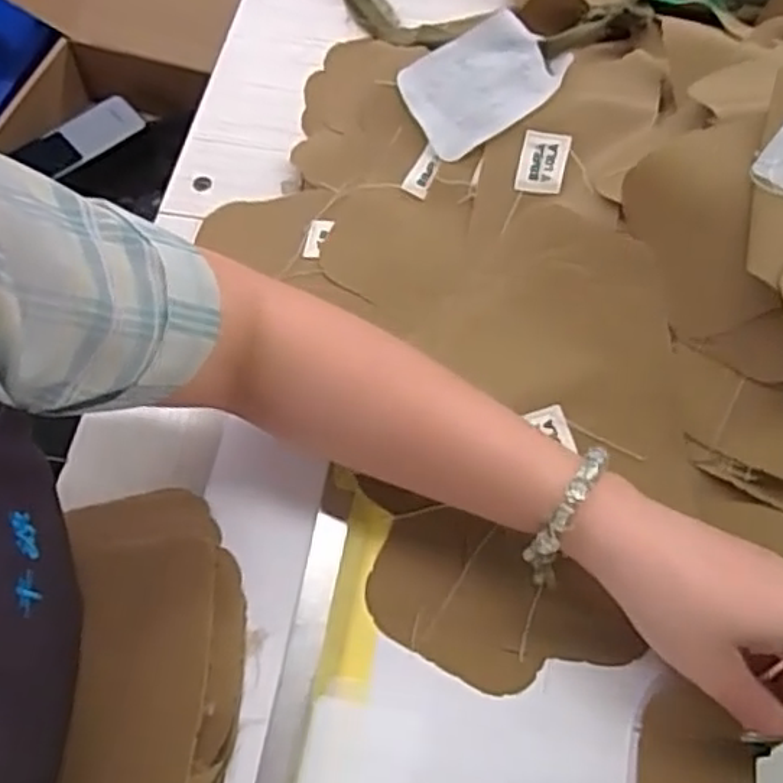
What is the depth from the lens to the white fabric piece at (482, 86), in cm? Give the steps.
Edge pixels: (426, 144), (565, 57)
True span across the view ≈ 10.3 cm
Apparent span = √((565 − 426)² + (144 − 57)²) = 164 px
Focal length ≈ 840 px
Distance from the camera = focal length × true span ÷ apparent span = 840 × 10.3 ÷ 164 = 52.8 cm
